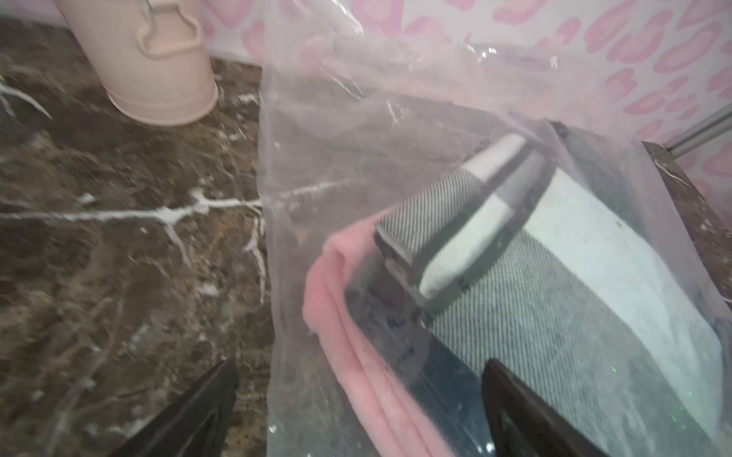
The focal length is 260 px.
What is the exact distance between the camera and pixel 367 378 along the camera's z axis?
16.7 centimetres

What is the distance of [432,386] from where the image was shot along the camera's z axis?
0.475ft

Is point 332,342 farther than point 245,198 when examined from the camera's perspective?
No

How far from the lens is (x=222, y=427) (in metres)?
0.09

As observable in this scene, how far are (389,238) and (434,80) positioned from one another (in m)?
0.35

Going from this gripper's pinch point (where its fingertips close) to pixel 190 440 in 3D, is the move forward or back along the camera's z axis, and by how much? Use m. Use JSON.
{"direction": "back", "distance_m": 0.023}

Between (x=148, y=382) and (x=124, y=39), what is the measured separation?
0.759 feet

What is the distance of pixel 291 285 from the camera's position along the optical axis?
0.21 metres

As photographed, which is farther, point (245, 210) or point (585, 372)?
point (245, 210)

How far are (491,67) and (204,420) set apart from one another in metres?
0.50

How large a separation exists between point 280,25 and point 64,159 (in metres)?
0.26

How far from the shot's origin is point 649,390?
0.12m

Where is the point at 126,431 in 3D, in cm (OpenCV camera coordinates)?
(-13.5, 11.2, 14.9)

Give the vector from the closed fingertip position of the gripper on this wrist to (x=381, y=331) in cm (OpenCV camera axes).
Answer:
(1.5, 1.0, 6.3)

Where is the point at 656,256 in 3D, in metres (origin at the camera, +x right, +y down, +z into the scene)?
(0.196, 0.018, 0.167)

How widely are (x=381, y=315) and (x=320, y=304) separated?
1.89 inches

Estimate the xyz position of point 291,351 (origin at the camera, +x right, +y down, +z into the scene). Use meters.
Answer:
(-0.050, 0.086, 0.190)

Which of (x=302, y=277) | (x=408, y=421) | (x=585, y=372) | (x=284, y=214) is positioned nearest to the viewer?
(x=585, y=372)

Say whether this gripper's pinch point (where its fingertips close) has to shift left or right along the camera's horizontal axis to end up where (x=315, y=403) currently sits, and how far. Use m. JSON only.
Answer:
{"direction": "left", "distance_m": 0.030}

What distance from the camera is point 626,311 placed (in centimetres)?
13.7

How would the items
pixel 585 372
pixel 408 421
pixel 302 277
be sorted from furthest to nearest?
pixel 302 277 > pixel 408 421 > pixel 585 372

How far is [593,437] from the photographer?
0.11 m

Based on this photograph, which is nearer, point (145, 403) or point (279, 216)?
point (145, 403)

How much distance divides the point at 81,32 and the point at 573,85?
2.070 feet

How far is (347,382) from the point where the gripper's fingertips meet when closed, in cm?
9.0

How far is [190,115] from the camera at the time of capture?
248 mm

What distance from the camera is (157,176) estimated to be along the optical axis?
0.22 meters
